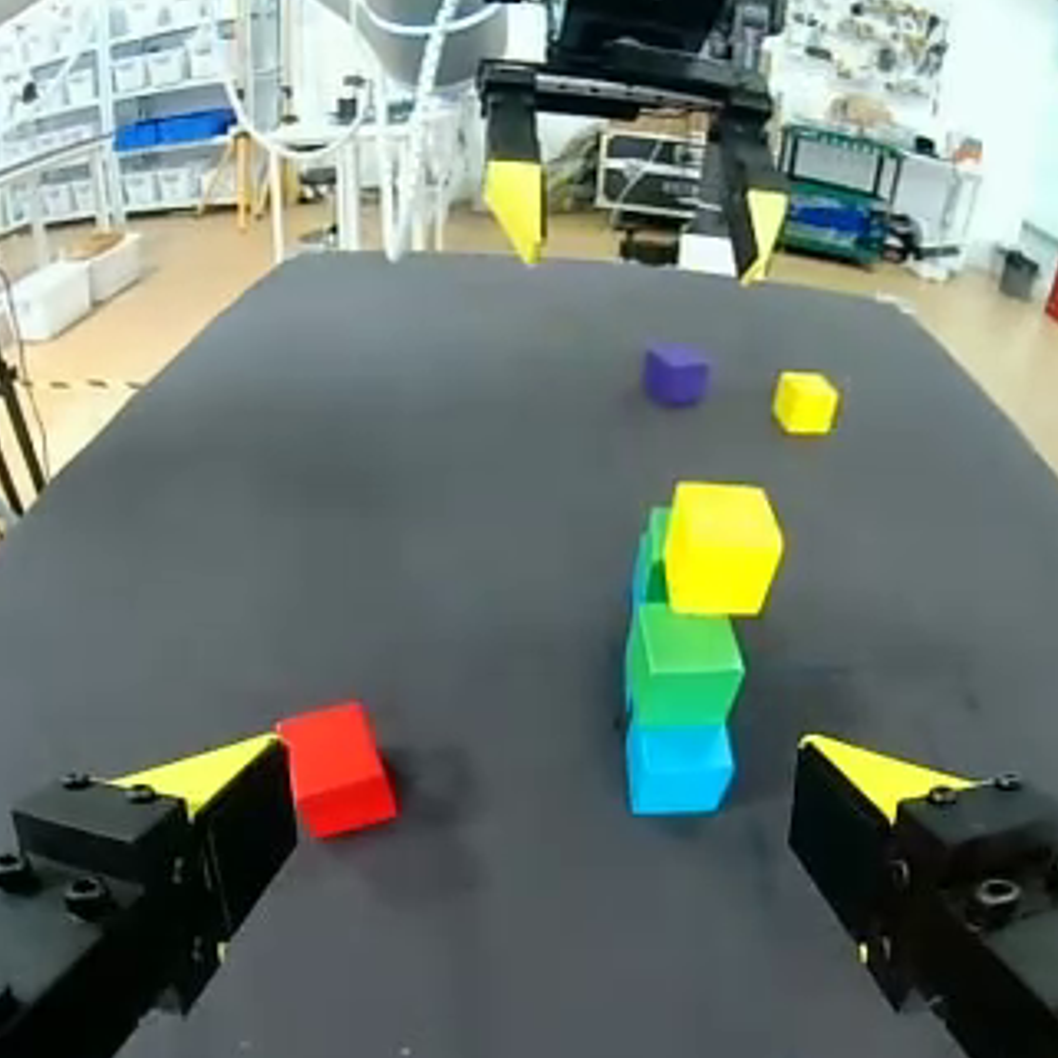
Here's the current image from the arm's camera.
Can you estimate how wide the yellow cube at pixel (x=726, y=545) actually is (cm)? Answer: 3.5
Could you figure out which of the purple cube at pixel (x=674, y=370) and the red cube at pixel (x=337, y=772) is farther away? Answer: purple cube
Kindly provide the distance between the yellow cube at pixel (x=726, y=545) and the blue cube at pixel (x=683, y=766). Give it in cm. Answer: 7.1
